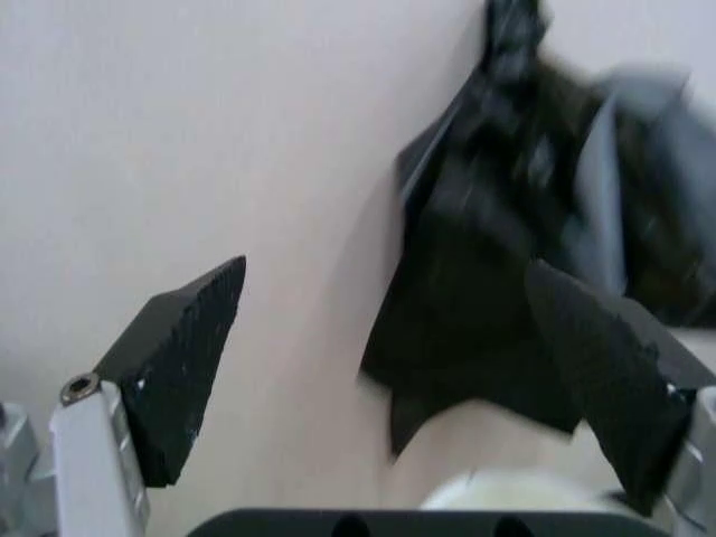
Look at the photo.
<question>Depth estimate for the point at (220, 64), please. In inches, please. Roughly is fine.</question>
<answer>15 in from the camera.</answer>
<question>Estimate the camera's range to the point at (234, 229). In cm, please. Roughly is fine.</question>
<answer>Around 42 cm.</answer>
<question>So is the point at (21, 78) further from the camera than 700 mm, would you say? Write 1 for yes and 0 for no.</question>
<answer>0</answer>
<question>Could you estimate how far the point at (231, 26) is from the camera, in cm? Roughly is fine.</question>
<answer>Depth: 37 cm.</answer>
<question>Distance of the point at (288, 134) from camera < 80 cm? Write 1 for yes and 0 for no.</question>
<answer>1</answer>
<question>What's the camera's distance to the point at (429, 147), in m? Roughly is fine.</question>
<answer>That's 0.38 m.</answer>
